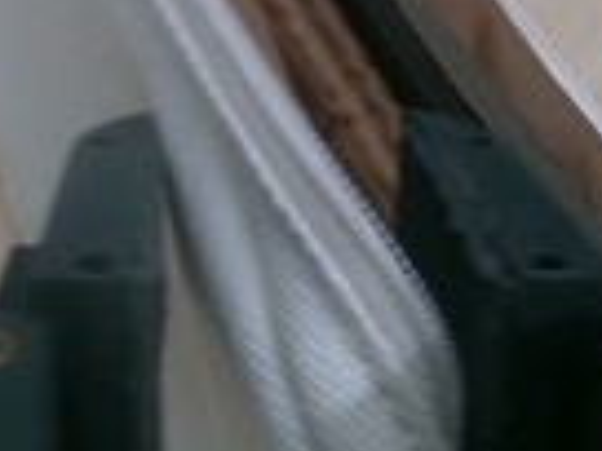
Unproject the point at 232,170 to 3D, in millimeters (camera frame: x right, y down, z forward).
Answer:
(-7, -6, 96)

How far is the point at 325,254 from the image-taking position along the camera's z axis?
0.092 meters

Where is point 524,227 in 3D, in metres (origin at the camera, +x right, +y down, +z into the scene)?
(0.019, 0.000, 0.086)

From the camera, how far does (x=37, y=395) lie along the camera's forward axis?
0.065 meters

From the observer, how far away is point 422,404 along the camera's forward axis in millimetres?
88

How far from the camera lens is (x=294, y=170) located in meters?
0.095

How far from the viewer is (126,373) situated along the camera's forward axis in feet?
0.250

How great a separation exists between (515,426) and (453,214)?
1.9 centimetres

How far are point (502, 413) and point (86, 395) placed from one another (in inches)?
1.33

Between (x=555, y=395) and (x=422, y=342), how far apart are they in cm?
1.3

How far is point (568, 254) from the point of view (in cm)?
8.3

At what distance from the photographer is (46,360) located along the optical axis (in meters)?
0.069

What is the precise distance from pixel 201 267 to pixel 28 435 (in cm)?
3.7

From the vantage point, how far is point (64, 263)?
78 millimetres

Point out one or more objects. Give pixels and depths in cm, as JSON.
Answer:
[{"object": "white pouch", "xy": [281, 267], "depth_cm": 9.3}]
